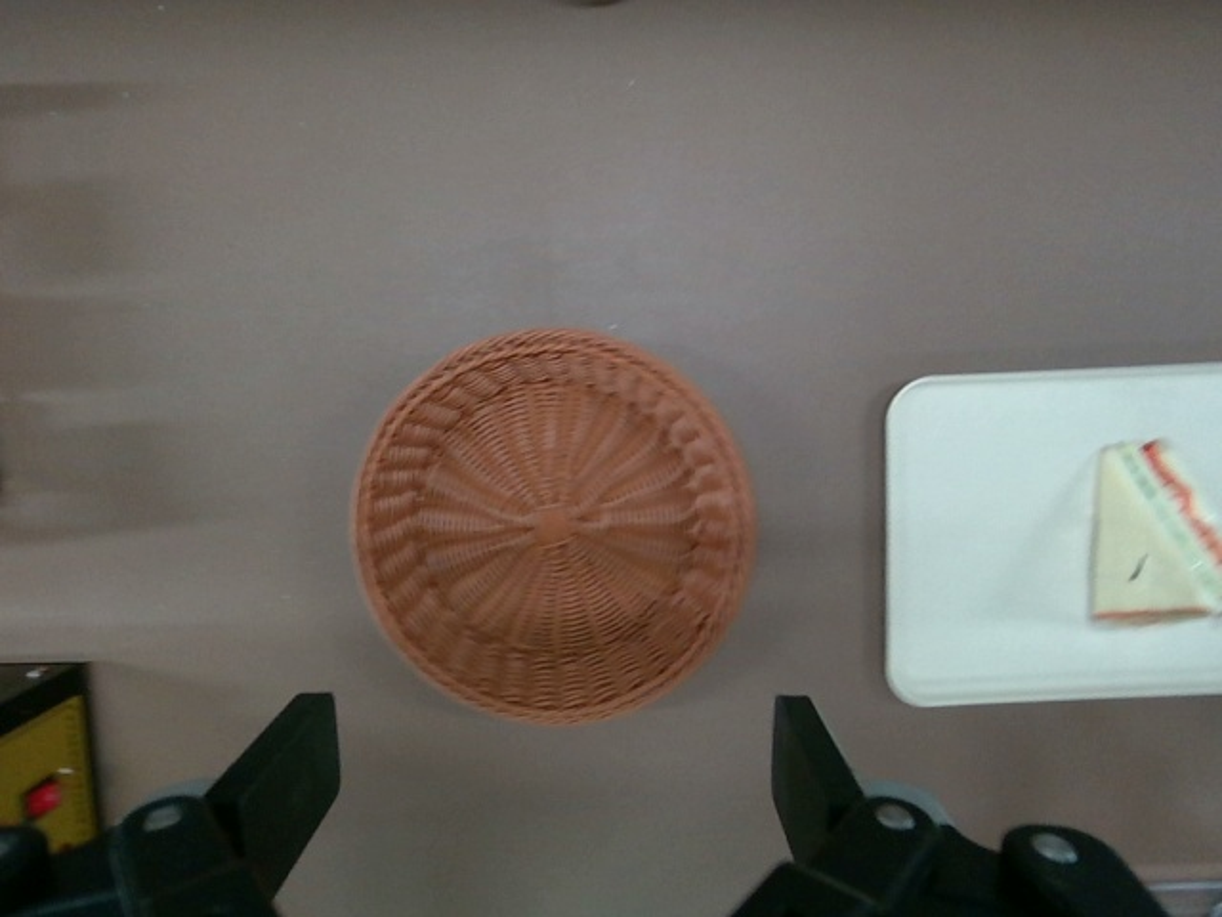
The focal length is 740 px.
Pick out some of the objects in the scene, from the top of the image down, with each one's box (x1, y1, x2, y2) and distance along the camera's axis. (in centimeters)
1. brown wicker basket: [353, 331, 754, 724]; 58.1 cm
2. white tray: [886, 363, 1222, 705]; 58.4 cm
3. yellow black box: [0, 663, 101, 852]; 56.2 cm

